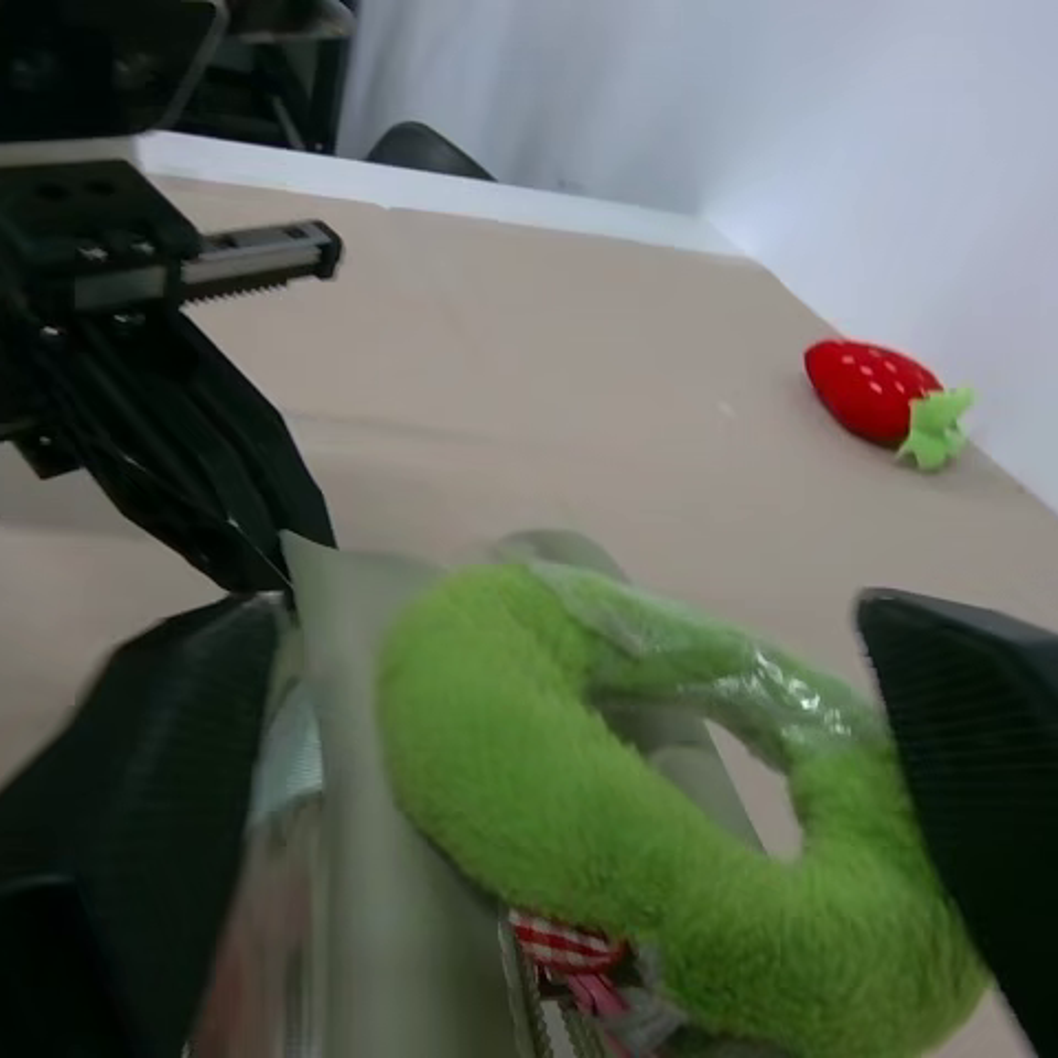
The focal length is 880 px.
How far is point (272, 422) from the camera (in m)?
0.16
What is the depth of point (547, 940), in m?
0.09
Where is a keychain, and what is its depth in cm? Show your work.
Position in the image: (673, 803)
Edge pixels: (404, 615), (982, 995)
Size in pixels = sqrt((982 - 404)^2 + (995 - 615)^2) = 692 px
Physical size: about 6.8 cm
Distance from the camera = focal length * physical size / size in pixels = 880 * 6.8 / 692 = 8.6 cm
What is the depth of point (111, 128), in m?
0.17
